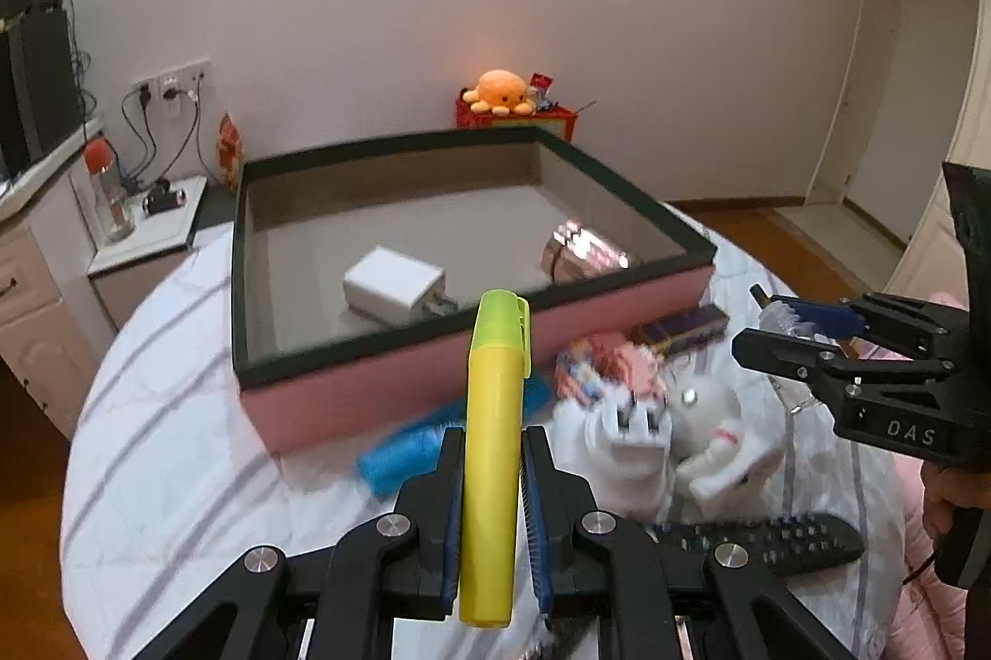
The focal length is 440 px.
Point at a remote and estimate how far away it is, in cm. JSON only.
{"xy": [803, 544], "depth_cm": 14.5}
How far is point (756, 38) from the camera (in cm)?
144.6
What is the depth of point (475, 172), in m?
0.389
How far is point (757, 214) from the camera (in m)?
2.231
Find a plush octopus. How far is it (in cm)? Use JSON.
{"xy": [501, 92], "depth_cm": 108.2}
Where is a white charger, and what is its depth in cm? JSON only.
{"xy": [387, 286], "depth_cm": 24.0}
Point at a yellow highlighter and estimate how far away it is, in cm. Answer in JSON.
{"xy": [501, 337], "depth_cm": 12.0}
